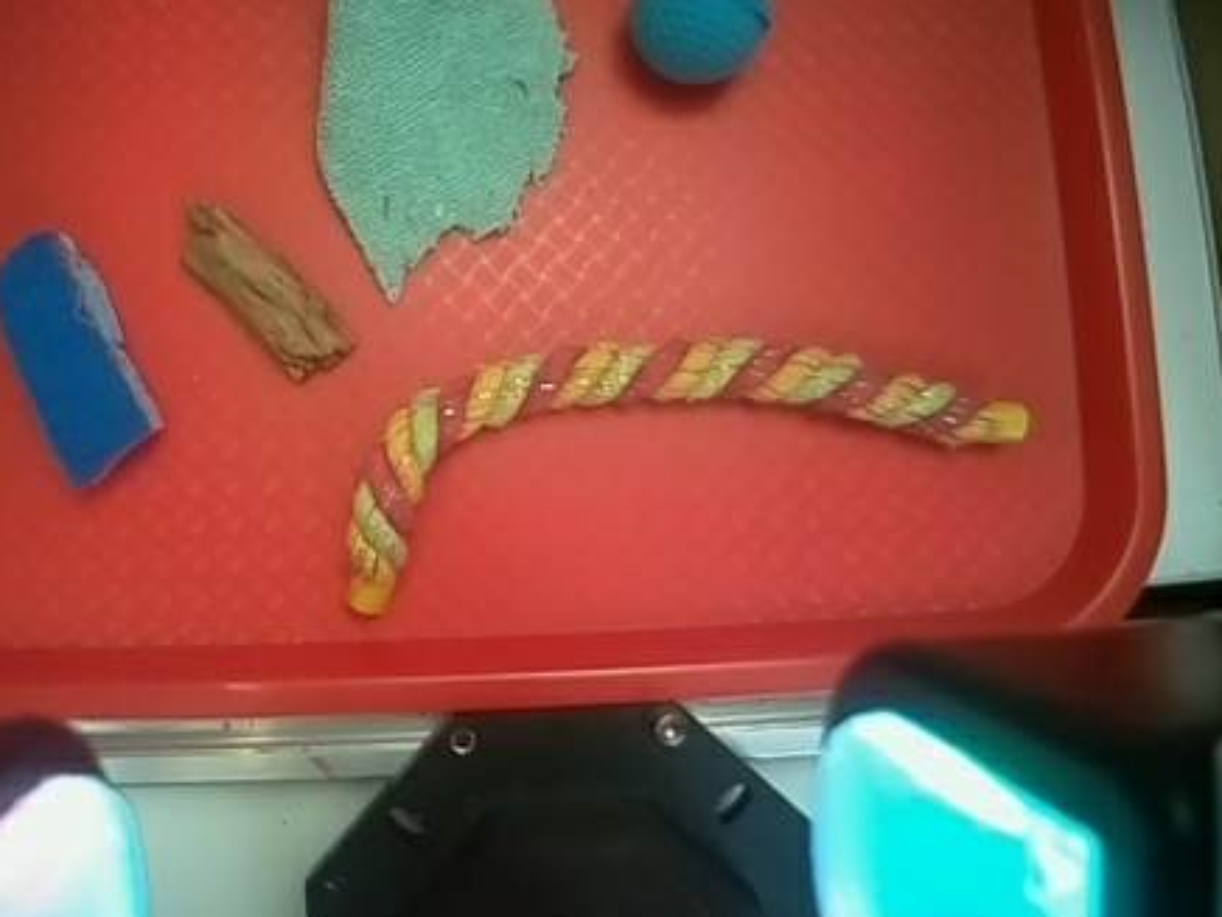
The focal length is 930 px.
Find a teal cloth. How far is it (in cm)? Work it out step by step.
Position in the image: (438, 113)
Edges: (317, 119), (560, 139)
Apparent size = √((560 - 317)² + (139 - 119)²) = 244 px
True size ≈ 7.3 cm
Depth = focal length · true size / apparent size = 930 · 7.3 / 244 = 27.8 cm
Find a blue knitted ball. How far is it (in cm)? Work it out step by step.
Position in the image: (696, 9)
Edges: (632, 14), (772, 14)
Apparent size = 772 - 632 = 140 px
True size ≈ 3.9 cm
Depth = focal length · true size / apparent size = 930 · 3.9 / 140 = 25.9 cm
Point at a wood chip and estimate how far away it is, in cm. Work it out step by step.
Position in the image: (264, 293)
Edges: (189, 217), (336, 364)
Apparent size = √((336 - 189)² + (364 - 217)²) = 208 px
True size ≈ 6.1 cm
Depth = focal length · true size / apparent size = 930 · 6.1 / 208 = 27.3 cm
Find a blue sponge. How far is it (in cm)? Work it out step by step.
Position in the image: (74, 360)
Edges: (26, 242), (118, 464)
Apparent size = √((118 - 26)² + (464 - 242)²) = 240 px
True size ≈ 7.0 cm
Depth = focal length · true size / apparent size = 930 · 7.0 / 240 = 27.1 cm
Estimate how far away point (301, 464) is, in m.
0.272
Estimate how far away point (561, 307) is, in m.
0.277
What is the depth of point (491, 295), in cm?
27.7
